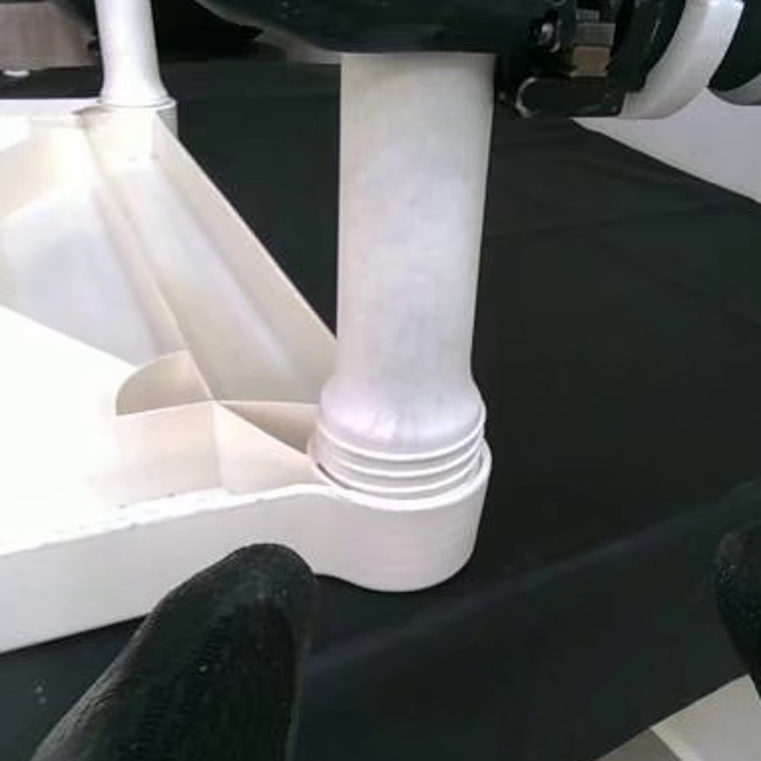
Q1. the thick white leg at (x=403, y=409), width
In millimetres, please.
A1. Roughly 36 mm.

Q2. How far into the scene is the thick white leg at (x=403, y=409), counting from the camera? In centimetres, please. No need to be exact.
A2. About 22 cm from the camera.

